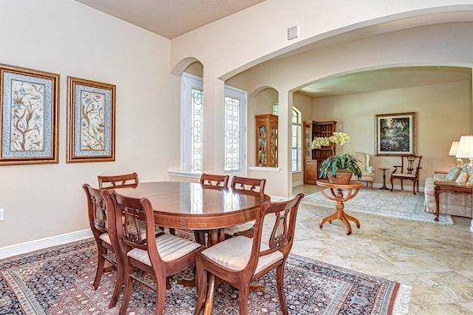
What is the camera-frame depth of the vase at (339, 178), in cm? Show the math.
Edge pixels: (327, 177), (352, 177)
True size across the line of sight ≈ 34.8 cm
Size in pixels = 352 - 327 = 25 px
Focal length ≈ 270 px
Distance = focal length × true size / size in pixels = 270 × 34.8 / 25 = 375.8 cm
